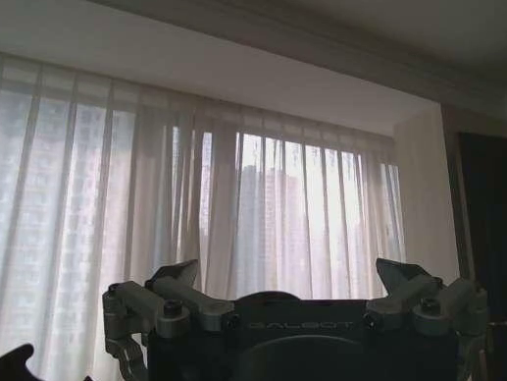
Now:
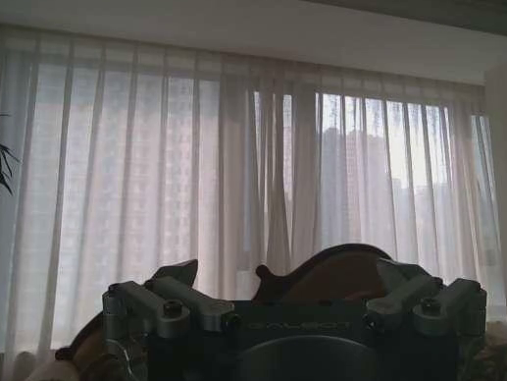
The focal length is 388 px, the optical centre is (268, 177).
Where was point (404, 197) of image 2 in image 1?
[320, 240]
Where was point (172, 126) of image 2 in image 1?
[80, 154]
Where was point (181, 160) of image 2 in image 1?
[86, 194]
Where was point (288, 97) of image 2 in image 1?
[208, 135]
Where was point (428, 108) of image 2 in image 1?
[343, 154]
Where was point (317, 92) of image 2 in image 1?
[238, 132]
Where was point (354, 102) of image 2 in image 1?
[274, 144]
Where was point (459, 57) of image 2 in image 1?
[372, 109]
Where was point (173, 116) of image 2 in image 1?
[82, 144]
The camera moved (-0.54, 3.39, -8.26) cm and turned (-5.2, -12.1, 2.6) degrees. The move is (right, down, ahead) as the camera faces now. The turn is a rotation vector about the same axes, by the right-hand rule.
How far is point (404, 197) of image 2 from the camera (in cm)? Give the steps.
In image 1: (320, 240)
Lens distortion: small
With the camera's turn undone = (320, 240) rotated by (5.2, 12.1, -2.6) degrees = (408, 202)
Disparity in y = 202 - 197 = 5 px, too small to triangulate
Depth ≈ 287.8 cm
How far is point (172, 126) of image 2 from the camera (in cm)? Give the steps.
In image 1: (80, 154)
Lens distortion: small
With the camera's turn undone = (80, 154) rotated by (5.2, 12.1, -2.6) degrees = (170, 128)
Disparity in x = 170 - 172 = -2 px, too small to triangulate
Depth ≈ 249.0 cm
